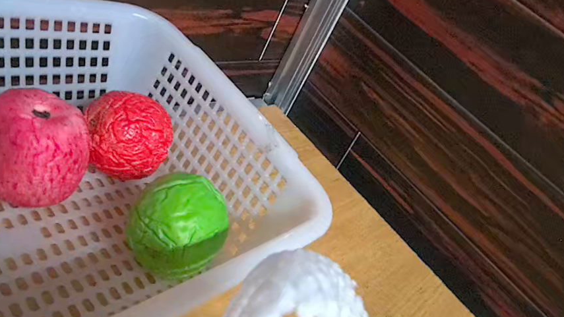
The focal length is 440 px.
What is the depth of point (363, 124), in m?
0.59
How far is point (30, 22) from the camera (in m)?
0.33
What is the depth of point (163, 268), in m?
0.30
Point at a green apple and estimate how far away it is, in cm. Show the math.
Position in the image: (177, 225)
Opposite edges: (145, 268), (211, 182)
Span in pixels = √((211 − 145)² + (268 − 182)²) = 108 px
Real span ≈ 7.1 cm
Depth = focal length × real span ÷ span in pixels = 440 × 7.1 ÷ 108 = 28.9 cm
